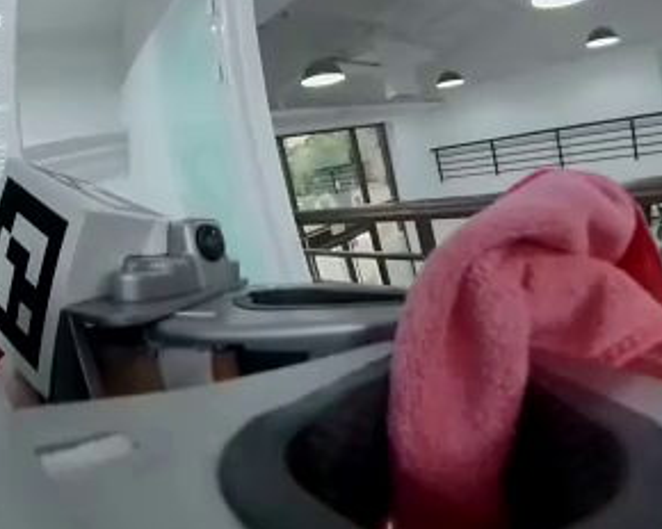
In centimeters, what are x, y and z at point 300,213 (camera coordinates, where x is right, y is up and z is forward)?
(-18.3, 29.1, 207.2)

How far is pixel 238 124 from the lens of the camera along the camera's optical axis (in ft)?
5.67

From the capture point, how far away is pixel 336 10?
4.65 metres

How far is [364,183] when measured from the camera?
769.6 cm

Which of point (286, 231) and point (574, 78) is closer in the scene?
point (286, 231)

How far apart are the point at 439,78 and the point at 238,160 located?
19.149 feet

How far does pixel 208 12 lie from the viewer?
62.52 inches

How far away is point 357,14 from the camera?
15.926 ft

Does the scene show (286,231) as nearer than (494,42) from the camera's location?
Yes

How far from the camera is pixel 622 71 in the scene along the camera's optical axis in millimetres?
4294

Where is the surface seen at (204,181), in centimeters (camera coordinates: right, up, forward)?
(-67.8, 40.8, 185.8)

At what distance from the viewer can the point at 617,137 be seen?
16.054ft

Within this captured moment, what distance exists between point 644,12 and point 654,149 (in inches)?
109.95

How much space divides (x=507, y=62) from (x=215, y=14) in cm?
632.6

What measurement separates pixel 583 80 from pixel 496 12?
2339 millimetres

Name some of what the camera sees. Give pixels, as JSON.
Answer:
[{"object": "cloth", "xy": [521, 279]}]

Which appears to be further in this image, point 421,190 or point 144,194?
point 421,190

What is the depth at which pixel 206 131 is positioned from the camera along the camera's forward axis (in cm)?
178.3
